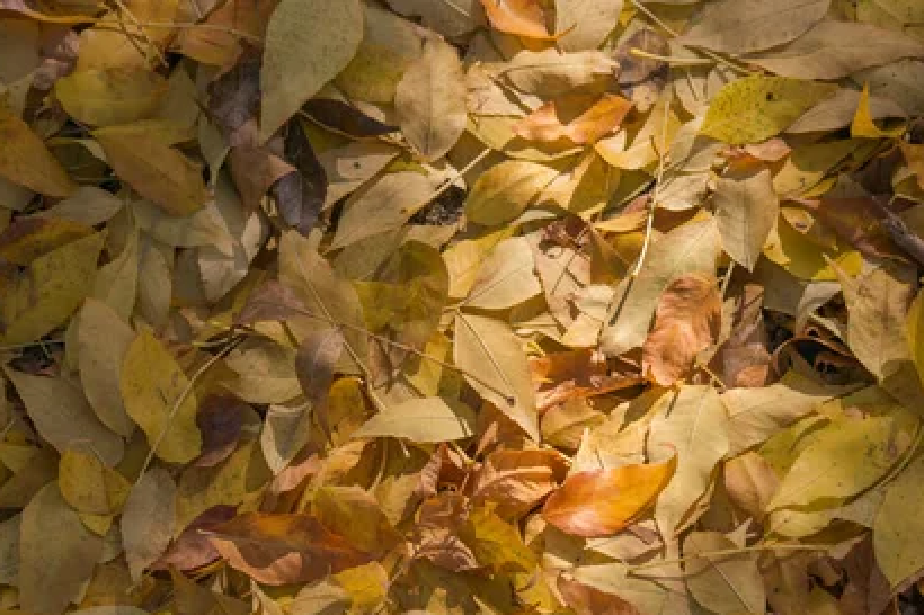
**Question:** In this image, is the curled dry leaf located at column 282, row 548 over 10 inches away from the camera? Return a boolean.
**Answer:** true

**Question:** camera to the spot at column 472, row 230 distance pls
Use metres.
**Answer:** 0.828 metres or so.

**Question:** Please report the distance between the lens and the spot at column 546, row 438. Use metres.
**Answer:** Looks like 0.790 metres.

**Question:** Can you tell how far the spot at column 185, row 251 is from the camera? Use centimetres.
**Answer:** It's about 81.2 centimetres away.

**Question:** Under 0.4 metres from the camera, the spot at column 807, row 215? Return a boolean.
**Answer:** false

